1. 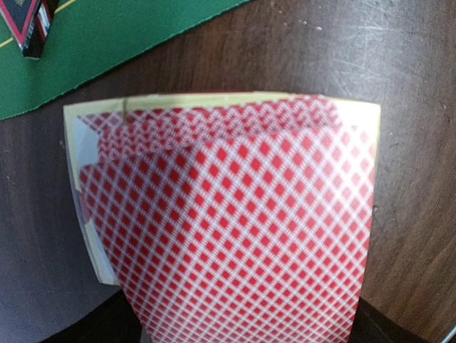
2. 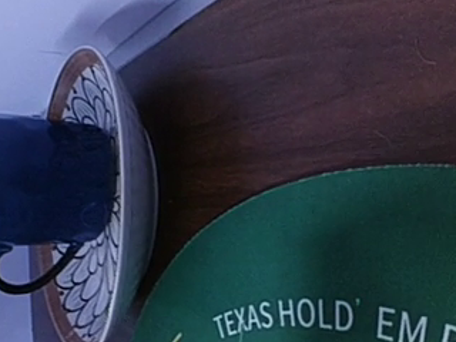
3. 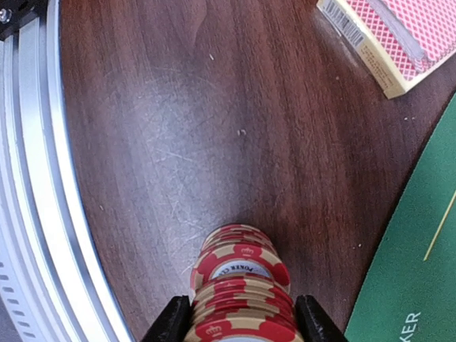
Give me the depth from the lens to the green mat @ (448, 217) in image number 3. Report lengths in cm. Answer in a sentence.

Judging by eye, the green mat @ (448, 217) in image number 3 is 11.9 centimeters from the camera.

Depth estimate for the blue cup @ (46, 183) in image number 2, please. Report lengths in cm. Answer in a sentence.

The blue cup @ (46, 183) in image number 2 sits 28.1 centimeters from the camera.

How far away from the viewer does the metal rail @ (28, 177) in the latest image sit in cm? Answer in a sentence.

The metal rail @ (28, 177) in the latest image has a depth from the camera of 14.6 centimeters.

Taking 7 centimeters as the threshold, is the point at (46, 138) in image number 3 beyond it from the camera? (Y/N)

Y

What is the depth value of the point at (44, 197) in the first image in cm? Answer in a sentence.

The point at (44, 197) in the first image appears at a camera distance of 8.9 centimeters.

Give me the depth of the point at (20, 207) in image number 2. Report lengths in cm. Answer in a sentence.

The point at (20, 207) in image number 2 has a depth from the camera of 27.2 centimeters.

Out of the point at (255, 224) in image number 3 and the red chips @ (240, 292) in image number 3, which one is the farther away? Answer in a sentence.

Given the point at (255, 224) in image number 3 and the red chips @ (240, 292) in image number 3, the farther one from the lens is the point at (255, 224) in image number 3.

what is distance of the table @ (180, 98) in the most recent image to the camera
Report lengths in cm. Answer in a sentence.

The distance from the camera to the table @ (180, 98) in the most recent image comes out to 13.3 centimeters.

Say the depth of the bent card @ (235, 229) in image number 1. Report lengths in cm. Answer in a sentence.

The bent card @ (235, 229) in image number 1 lies at roughly 5.7 centimeters from the camera.

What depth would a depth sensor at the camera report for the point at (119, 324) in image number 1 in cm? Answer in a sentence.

The point at (119, 324) in image number 1 has a depth from the camera of 7.3 centimeters.

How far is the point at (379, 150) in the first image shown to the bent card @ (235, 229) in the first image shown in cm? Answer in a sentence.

The bent card @ (235, 229) in the first image shown lies at a distance from the point at (379, 150) in the first image shown of about 6.1 centimeters.

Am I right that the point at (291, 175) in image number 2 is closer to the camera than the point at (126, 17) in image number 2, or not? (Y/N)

Y

